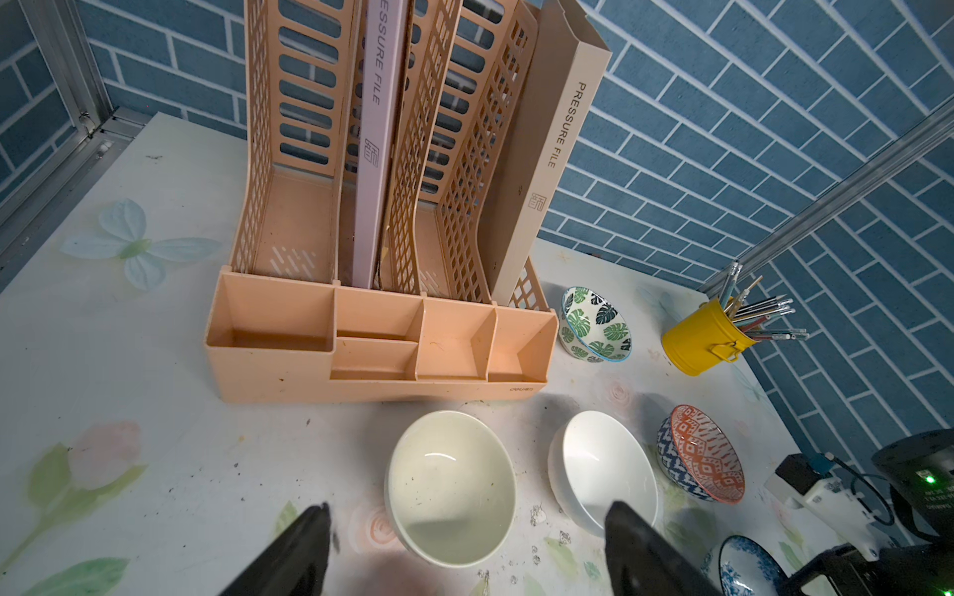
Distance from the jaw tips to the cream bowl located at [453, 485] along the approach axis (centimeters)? Estimated 15.8 cm.
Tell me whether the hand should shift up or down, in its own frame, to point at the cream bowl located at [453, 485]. It's down.
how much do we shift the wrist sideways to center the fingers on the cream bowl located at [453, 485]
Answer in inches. Estimate: 0.6 in to the left.
